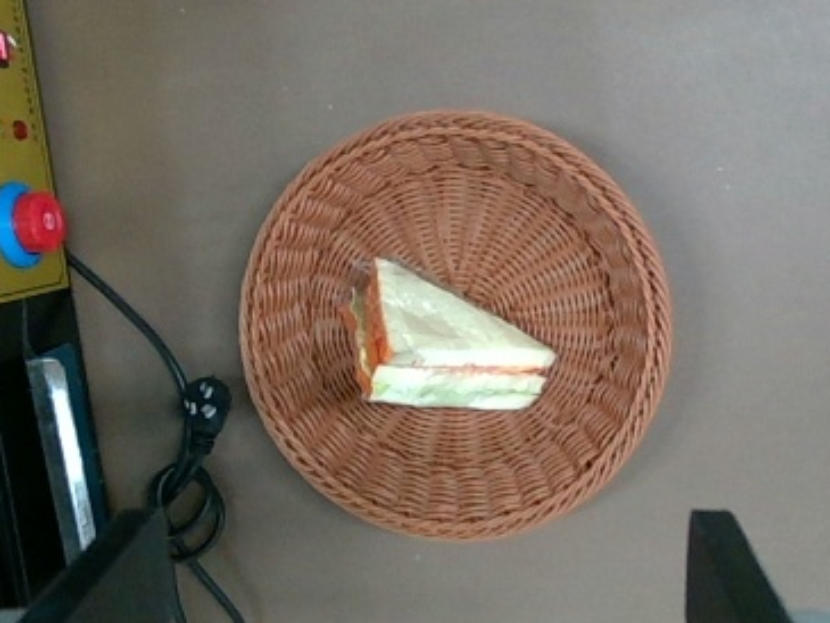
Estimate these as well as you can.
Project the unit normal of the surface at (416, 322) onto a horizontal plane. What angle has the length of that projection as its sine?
69 degrees

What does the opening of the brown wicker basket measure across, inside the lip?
27.3 centimeters

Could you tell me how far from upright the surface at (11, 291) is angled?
0 degrees

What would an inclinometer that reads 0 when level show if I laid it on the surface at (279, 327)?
56 degrees

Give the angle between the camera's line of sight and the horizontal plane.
78 degrees

